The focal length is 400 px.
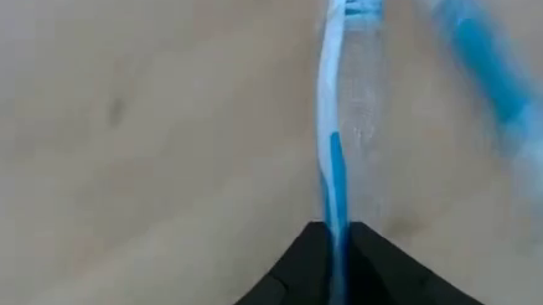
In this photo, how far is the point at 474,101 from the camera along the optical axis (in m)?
0.140

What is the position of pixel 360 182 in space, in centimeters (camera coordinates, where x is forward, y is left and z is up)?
(13.1, -2.9, -1.0)

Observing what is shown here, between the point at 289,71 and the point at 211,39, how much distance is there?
0.030 m

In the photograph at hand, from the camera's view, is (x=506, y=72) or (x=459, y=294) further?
(x=506, y=72)

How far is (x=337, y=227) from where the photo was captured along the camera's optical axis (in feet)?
0.390

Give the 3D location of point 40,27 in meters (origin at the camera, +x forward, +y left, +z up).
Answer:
(0.145, 0.080, 0.043)

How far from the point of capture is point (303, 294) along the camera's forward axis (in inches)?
2.57

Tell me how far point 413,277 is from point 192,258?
0.074m

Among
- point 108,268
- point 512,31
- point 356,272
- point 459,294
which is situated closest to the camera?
point 459,294

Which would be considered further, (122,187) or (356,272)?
(122,187)

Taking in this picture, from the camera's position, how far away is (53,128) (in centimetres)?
13.5

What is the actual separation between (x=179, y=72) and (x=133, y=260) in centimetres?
6.4

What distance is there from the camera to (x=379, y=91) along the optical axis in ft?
0.459

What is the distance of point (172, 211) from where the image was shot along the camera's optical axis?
128 mm

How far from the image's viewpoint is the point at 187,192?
0.130 metres

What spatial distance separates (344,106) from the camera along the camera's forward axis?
138 millimetres

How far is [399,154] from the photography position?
13.4 centimetres

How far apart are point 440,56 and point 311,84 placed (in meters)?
0.049

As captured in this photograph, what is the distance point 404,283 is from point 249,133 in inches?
3.12

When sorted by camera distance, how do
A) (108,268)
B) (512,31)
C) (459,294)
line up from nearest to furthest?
(459,294) → (108,268) → (512,31)

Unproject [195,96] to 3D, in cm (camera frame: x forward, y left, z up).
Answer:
(13.9, 2.6, 1.9)

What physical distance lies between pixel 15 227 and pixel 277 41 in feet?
0.340

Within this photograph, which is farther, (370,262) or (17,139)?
(17,139)
